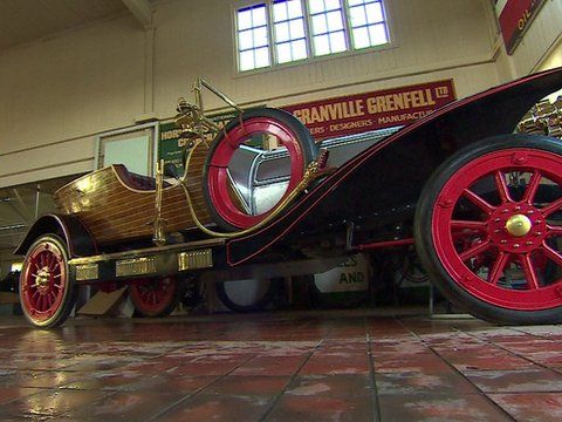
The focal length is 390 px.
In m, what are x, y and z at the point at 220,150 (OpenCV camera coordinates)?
(-0.40, -0.39, 2.50)

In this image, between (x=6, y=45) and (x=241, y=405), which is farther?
(x=6, y=45)

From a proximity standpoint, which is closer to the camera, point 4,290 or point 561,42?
point 561,42

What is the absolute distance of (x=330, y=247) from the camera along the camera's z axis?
2.63m

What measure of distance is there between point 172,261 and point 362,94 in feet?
14.4

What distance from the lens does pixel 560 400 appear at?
0.67m

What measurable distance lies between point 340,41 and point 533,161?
5.32m

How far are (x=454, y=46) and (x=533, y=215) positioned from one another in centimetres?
505

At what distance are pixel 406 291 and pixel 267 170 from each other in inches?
92.0

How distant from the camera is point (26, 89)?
7797 millimetres

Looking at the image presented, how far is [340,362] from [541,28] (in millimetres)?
4498

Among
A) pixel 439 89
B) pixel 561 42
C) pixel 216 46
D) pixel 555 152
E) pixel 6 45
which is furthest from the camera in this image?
pixel 6 45

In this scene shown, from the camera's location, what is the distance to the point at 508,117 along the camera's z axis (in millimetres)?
1936

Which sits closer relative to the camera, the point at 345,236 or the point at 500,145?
the point at 500,145

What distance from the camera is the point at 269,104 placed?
626 centimetres

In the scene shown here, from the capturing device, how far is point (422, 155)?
2.04 metres

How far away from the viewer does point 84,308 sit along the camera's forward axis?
15.6 feet

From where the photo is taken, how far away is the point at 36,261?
132 inches

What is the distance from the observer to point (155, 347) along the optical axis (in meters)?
1.60

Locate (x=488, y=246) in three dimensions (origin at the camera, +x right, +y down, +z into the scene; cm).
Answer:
(85, 15, 167)

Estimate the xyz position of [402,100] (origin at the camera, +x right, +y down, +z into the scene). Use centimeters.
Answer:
(172, -159, 573)

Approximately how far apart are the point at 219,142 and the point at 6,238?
9.95 meters

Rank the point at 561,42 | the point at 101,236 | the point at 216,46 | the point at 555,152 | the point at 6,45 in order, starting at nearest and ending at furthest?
the point at 555,152
the point at 101,236
the point at 561,42
the point at 216,46
the point at 6,45
